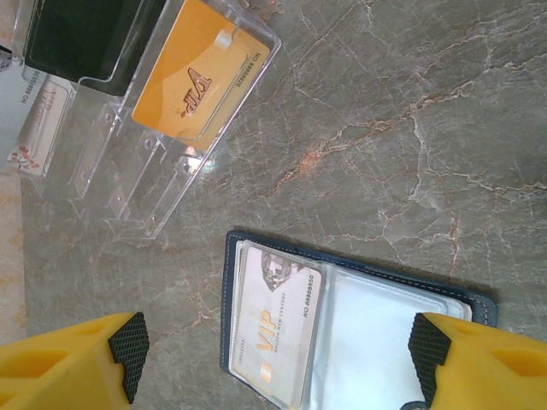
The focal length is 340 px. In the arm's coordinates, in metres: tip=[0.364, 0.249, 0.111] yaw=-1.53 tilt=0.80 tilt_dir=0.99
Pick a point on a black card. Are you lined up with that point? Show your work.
Black card: at (77, 38)
Where the gripper would land, going straight down: (395, 271)
Offset right in the image: about -0.161 m
Offset up in the image: about 0.131 m
Image right, in the arm's axes = (cos(yaw), sin(yaw)) = (cos(-1.53), sin(-1.53)) = (0.041, -0.999)
Image up, in the arm's axes = (-sin(yaw), cos(yaw)) = (0.999, 0.041)
Move = offset right * image right + offset up * image up = -0.161 * (0.041, -0.999) + 0.131 * (0.999, 0.041) = (0.124, 0.166) m
Goal = tip + move = (0.364, 0.249) + (0.124, 0.166) = (0.488, 0.415) m
Distance to move = sqrt(0.124^2 + 0.166^2) = 0.207 m
Lined up (within 0.02 m)? 0.207 >= 0.02, so no
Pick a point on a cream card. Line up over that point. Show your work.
Cream card: at (272, 316)
Where the gripper would land, going straight down: (395, 271)
Offset right in the image: about -0.073 m
Offset up in the image: about -0.037 m
Image right, in the arm's axes = (cos(yaw), sin(yaw)) = (cos(-1.53), sin(-1.53)) = (0.041, -0.999)
Image up, in the arm's axes = (-sin(yaw), cos(yaw)) = (0.999, 0.041)
Move = offset right * image right + offset up * image up = -0.073 * (0.041, -0.999) + (-0.037) * (0.999, 0.041) = (-0.040, 0.071) m
Goal = tip + move = (0.364, 0.249) + (-0.040, 0.071) = (0.324, 0.320) m
Distance to move = sqrt((-0.040)^2 + 0.071^2) = 0.081 m
Lined up already (within 0.02 m)? 0.081 >= 0.02, so no
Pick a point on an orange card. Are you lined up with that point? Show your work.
Orange card: at (201, 81)
Where the gripper would land, going straight down: (395, 271)
Offset right in the image: about -0.111 m
Offset up in the image: about 0.108 m
Image right, in the arm's axes = (cos(yaw), sin(yaw)) = (cos(-1.53), sin(-1.53)) = (0.041, -0.999)
Image up, in the arm's axes = (-sin(yaw), cos(yaw)) = (0.999, 0.041)
Move = offset right * image right + offset up * image up = -0.111 * (0.041, -0.999) + 0.108 * (0.999, 0.041) = (0.103, 0.115) m
Goal = tip + move = (0.364, 0.249) + (0.103, 0.115) = (0.467, 0.364) m
Distance to move = sqrt(0.103^2 + 0.115^2) = 0.154 m
Lined up (within 0.02 m)? 0.154 >= 0.02, so no
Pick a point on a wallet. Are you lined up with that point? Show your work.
Wallet: at (229, 282)
Where the gripper would land, going straight down: (395, 271)
Offset right in the image: about -0.114 m
Offset up in the image: about -0.023 m
Image right, in the arm's axes = (cos(yaw), sin(yaw)) = (cos(-1.53), sin(-1.53)) = (0.041, -0.999)
Image up, in the arm's axes = (-sin(yaw), cos(yaw)) = (0.999, 0.041)
Move = offset right * image right + offset up * image up = -0.114 * (0.041, -0.999) + (-0.023) * (0.999, 0.041) = (-0.028, 0.113) m
Goal = tip + move = (0.364, 0.249) + (-0.028, 0.113) = (0.336, 0.362) m
Distance to move = sqrt((-0.028)^2 + 0.113^2) = 0.116 m
Lined up (within 0.02 m)? 0.116 >= 0.02, so no
